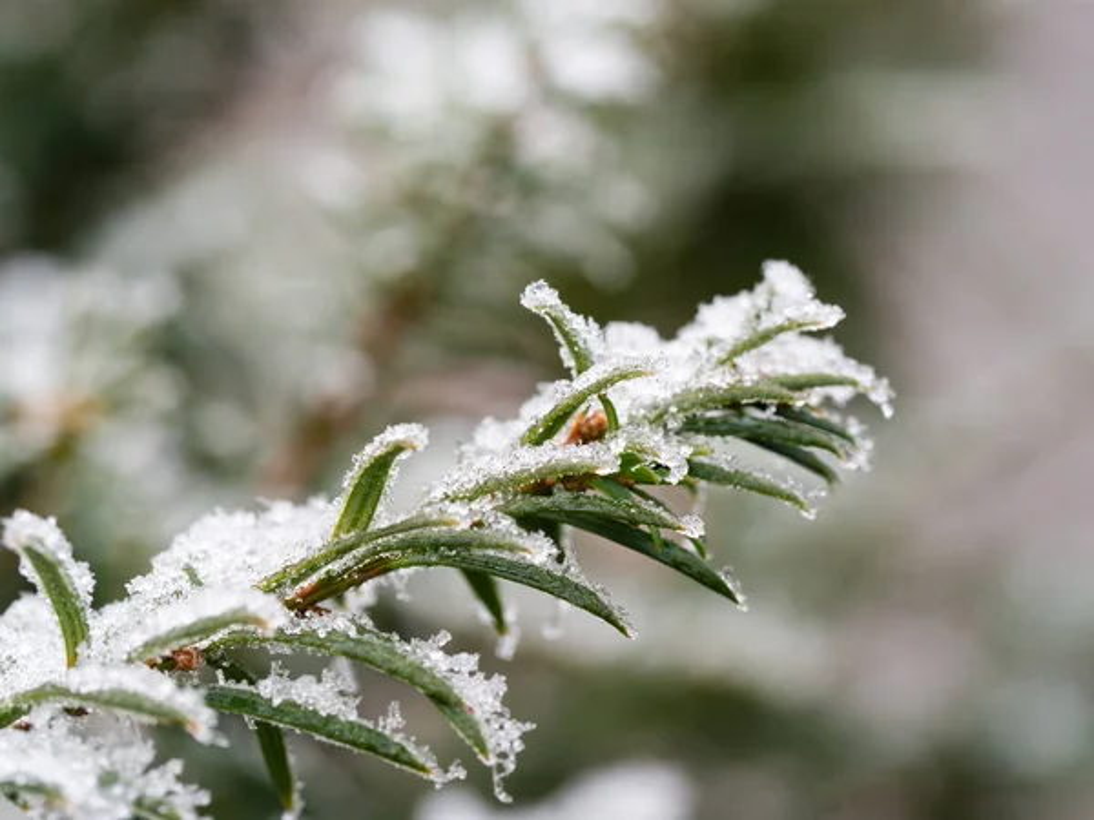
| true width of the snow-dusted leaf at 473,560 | 0.1in |
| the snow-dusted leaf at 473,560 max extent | 0.8in |
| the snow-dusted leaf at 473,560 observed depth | 4.9in |
